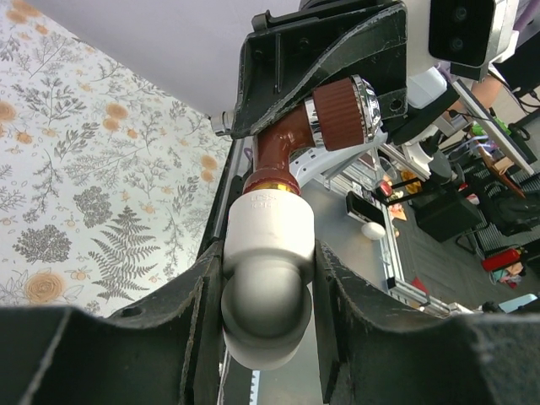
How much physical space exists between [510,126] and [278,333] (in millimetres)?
4856

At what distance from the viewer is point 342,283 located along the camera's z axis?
92 millimetres

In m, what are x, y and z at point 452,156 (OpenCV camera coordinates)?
(1.910, -0.505, 3.533)

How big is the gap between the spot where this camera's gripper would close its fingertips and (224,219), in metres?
0.512

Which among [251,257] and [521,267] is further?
[521,267]

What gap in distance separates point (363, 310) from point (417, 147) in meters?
1.530

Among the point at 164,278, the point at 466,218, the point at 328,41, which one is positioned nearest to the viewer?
the point at 328,41

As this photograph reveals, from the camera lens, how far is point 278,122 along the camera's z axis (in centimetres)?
18.6

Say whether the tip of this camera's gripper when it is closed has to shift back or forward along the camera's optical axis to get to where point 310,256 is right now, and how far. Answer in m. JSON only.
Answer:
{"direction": "back", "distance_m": 0.026}

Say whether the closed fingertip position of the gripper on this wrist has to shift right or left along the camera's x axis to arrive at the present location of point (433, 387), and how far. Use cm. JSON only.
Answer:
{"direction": "right", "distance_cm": 2.0}

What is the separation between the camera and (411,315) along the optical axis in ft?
0.219

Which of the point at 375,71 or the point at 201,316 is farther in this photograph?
the point at 375,71

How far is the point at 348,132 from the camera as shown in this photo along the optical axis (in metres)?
0.172

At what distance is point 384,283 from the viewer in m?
0.882

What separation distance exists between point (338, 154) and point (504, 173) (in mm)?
3230

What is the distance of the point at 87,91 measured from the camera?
0.613 metres

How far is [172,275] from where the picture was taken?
527 millimetres

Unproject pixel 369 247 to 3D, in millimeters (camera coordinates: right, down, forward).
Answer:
(267, 125, 931)

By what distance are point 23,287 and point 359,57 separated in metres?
0.453

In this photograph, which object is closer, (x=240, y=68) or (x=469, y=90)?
(x=240, y=68)

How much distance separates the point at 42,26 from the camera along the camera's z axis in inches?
24.87

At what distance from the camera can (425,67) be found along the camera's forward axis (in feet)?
0.755

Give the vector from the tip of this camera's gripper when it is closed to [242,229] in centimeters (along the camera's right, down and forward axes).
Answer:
(-1.0, -1.0, -2.5)

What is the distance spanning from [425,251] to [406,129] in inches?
111.38

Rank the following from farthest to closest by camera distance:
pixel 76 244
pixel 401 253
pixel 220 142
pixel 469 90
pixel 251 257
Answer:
pixel 401 253 → pixel 469 90 → pixel 220 142 → pixel 76 244 → pixel 251 257

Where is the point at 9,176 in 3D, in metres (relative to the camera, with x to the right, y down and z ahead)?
(-0.369, -0.037, 0.455)
